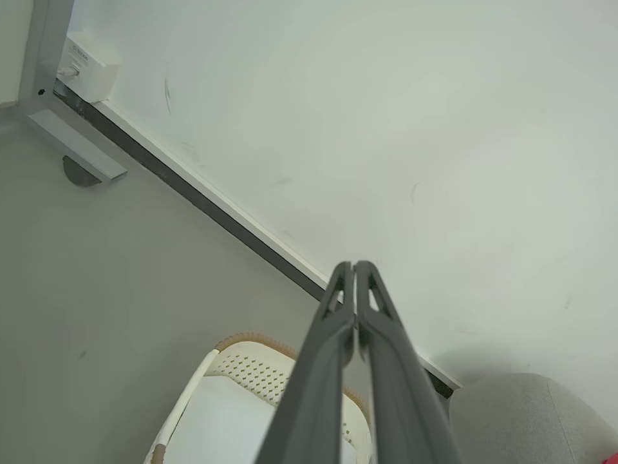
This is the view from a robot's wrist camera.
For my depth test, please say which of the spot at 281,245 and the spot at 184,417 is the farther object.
spot at 281,245
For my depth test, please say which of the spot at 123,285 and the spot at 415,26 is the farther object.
spot at 123,285
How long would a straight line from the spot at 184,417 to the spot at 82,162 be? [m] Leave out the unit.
0.447
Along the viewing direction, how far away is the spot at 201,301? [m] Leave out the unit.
0.614
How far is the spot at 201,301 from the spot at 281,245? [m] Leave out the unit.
0.210
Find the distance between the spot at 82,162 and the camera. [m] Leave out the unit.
0.568
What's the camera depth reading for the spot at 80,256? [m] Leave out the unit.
0.540
